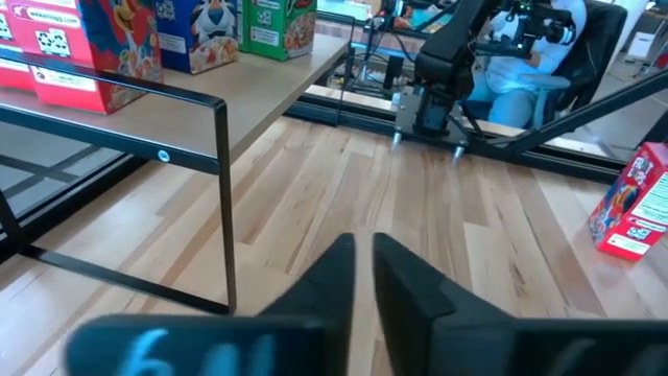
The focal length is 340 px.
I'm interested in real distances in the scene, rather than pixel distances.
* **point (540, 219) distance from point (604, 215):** 73 mm.
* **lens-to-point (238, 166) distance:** 459 mm.
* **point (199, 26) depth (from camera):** 285 mm.
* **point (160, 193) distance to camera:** 389 mm.
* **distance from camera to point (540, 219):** 451 mm.
